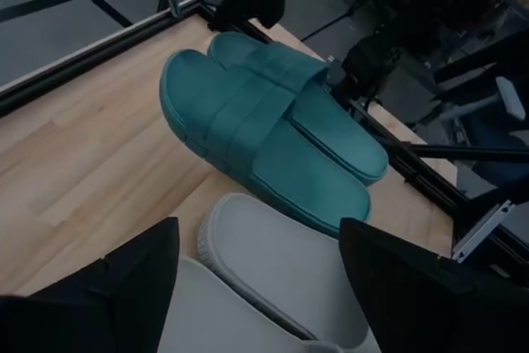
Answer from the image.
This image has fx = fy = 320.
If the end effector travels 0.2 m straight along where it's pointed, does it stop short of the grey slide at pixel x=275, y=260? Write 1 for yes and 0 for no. 0
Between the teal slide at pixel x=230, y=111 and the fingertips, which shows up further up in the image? the teal slide at pixel x=230, y=111
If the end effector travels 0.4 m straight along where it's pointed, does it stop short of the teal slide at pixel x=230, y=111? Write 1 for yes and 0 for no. 0
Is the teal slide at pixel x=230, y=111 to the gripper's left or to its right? left
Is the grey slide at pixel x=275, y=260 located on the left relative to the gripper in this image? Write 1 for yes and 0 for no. 0
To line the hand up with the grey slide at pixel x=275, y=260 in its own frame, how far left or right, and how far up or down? right 0.027 m, then down 0.101 m
